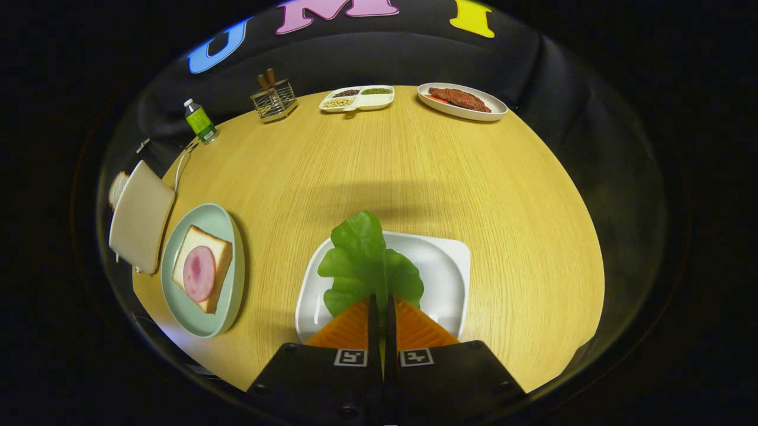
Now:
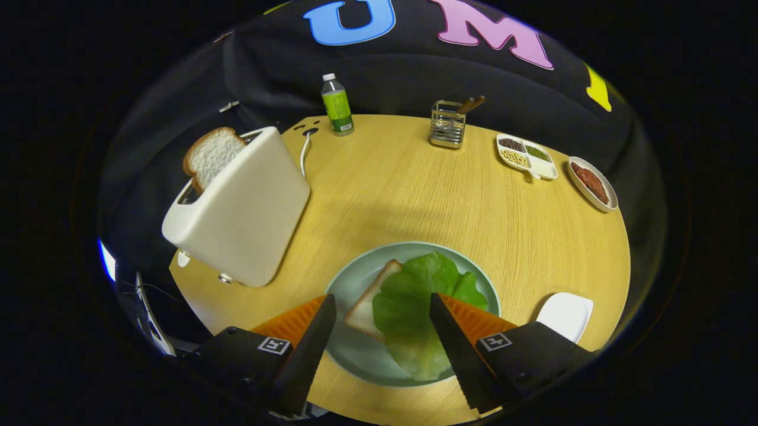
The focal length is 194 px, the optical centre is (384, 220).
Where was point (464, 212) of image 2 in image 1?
[256, 171]
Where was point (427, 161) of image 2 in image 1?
[251, 139]
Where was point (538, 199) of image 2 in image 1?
[352, 129]
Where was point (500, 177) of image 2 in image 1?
[313, 125]
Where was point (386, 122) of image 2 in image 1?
[244, 117]
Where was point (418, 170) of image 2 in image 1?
[241, 150]
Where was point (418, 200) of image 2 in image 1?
[230, 175]
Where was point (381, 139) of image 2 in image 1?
[231, 135]
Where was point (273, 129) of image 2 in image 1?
[148, 164]
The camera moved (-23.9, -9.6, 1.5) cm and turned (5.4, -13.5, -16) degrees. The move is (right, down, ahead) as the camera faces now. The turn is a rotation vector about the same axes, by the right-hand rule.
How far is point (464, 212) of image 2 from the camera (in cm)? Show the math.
Match in image 1: (256, 171)
Lens distortion: too large to triangulate
Depth ~ 29.1 cm
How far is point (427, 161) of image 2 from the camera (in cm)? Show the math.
Match in image 1: (251, 139)
Lens distortion: too large to triangulate
Depth ~ 38.3 cm
